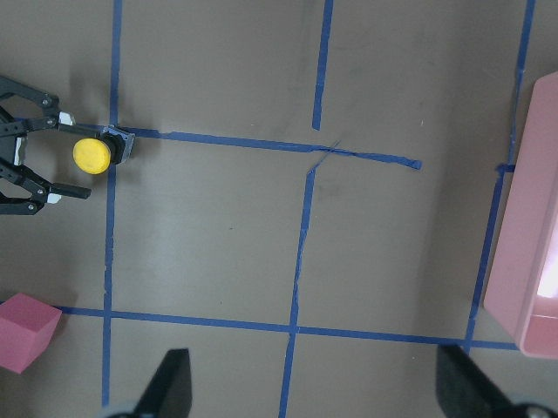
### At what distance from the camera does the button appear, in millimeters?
416 mm

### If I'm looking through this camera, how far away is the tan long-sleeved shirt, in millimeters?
not visible

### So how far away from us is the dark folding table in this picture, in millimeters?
can't see any dark folding table

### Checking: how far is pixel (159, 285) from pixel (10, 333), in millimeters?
174 mm

